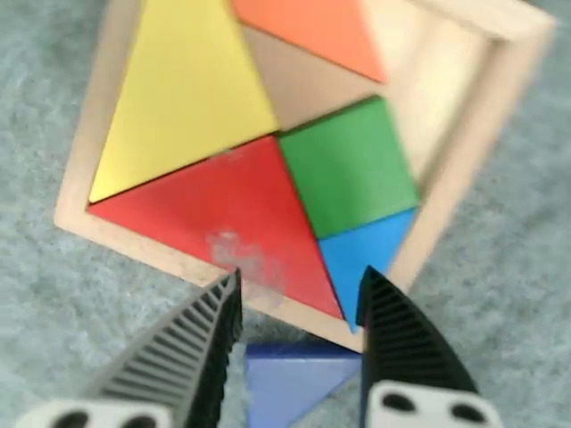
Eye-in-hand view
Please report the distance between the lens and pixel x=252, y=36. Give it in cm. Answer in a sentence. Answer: The range from the camera to pixel x=252, y=36 is 11.9cm.
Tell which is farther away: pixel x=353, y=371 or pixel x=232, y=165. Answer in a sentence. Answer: Depth comparison of pixel x=353, y=371 and pixel x=232, y=165: the farther is pixel x=353, y=371.
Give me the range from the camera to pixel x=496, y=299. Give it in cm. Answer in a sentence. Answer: The z-distance from the camera to pixel x=496, y=299 is 14.3cm.
